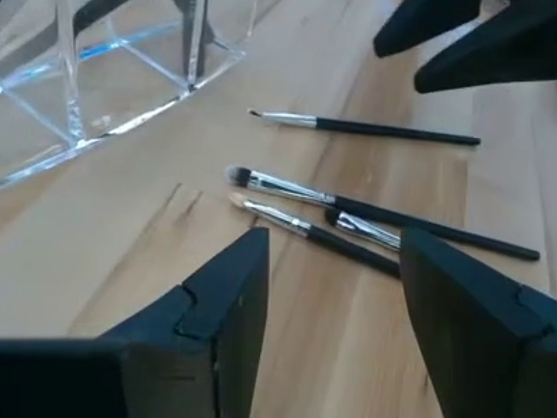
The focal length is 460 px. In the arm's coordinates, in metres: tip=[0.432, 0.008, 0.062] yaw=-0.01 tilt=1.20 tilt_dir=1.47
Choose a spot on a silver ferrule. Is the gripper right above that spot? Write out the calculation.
Silver ferrule: pixel (263, 182)
Going straight down, the gripper lands at: (285, 374)
Offset right in the image: about -0.014 m
Offset up in the image: about 0.084 m
Image right, in the arm's axes = (cos(yaw), sin(yaw)) = (cos(-0.01), sin(-0.01)) = (1.000, -0.010)
Image up, in the arm's axes = (-sin(yaw), cos(yaw)) = (0.010, 1.000)
Move = offset right * image right + offset up * image up = -0.014 * (1.000, -0.010) + 0.084 * (0.010, 1.000) = (-0.013, 0.084) m
New position = tip + move = (0.432, 0.008) + (-0.013, 0.084) = (0.419, 0.092) m
Distance to move = sqrt((-0.013)^2 + 0.084^2) = 0.085 m
Lined up (within 0.02 m)? 0.085 >= 0.02, so no
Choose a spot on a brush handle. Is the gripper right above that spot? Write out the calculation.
Brush handle: pixel (376, 214)
Going straight down, the gripper lands at: (285, 374)
Offset right in the image: about 0.040 m
Offset up in the image: about 0.075 m
Image right, in the arm's axes = (cos(yaw), sin(yaw)) = (cos(-0.01), sin(-0.01)) = (1.000, -0.010)
Image up, in the arm's axes = (-sin(yaw), cos(yaw)) = (0.010, 1.000)
Move = offset right * image right + offset up * image up = 0.040 * (1.000, -0.010) + 0.075 * (0.010, 1.000) = (0.041, 0.075) m
New position = tip + move = (0.432, 0.008) + (0.041, 0.075) = (0.473, 0.083) m
Distance to move = sqrt(0.041^2 + 0.075^2) = 0.085 m
Lined up (within 0.02 m)? 0.085 >= 0.02, so no
